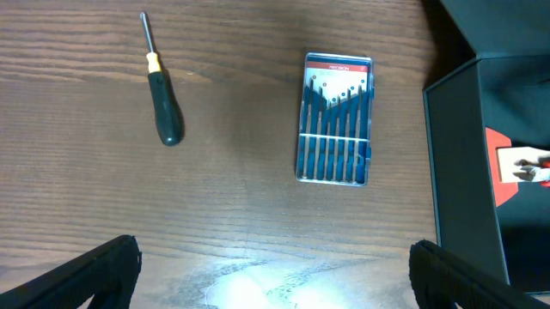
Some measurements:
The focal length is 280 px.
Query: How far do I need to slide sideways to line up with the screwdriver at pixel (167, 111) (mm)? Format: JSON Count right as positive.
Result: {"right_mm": -108}
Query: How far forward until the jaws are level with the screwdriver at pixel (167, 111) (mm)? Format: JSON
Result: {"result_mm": 194}
